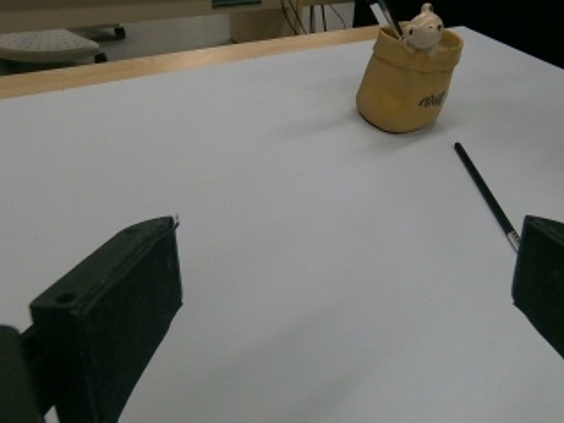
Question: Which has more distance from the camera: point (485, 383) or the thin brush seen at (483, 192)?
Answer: The thin brush seen at (483, 192)

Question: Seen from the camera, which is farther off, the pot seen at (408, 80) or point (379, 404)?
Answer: The pot seen at (408, 80)

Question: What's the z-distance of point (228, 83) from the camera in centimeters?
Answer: Around 39.8 centimeters

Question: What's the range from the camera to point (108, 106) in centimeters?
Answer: Around 34.7 centimeters

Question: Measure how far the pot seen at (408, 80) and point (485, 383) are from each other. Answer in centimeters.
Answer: Around 23.5 centimeters

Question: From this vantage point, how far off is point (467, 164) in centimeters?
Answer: Around 31.4 centimeters

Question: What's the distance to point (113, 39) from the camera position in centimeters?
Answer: Around 198.1 centimeters

